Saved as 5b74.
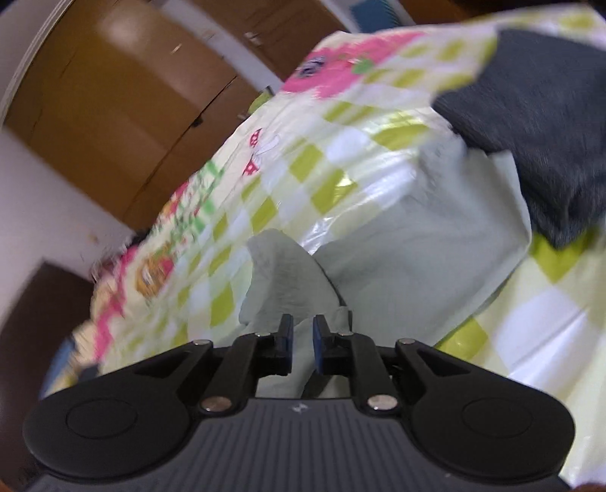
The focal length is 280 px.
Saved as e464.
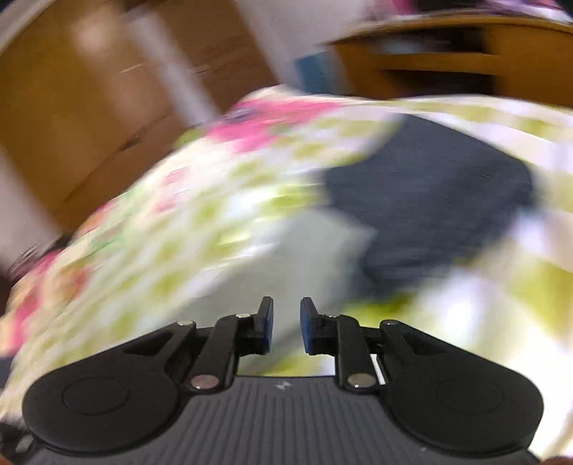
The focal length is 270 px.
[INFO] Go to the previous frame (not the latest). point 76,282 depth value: 1.32 m
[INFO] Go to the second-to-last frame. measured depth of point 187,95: 1.78 m
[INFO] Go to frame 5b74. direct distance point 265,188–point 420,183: 0.30 m
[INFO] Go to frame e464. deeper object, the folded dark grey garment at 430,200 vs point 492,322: the folded dark grey garment at 430,200
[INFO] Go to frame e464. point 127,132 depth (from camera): 1.77 m
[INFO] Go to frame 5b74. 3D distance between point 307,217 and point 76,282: 1.71 m
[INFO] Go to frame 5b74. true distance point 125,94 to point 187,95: 0.53 m
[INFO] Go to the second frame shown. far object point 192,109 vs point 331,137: point 192,109
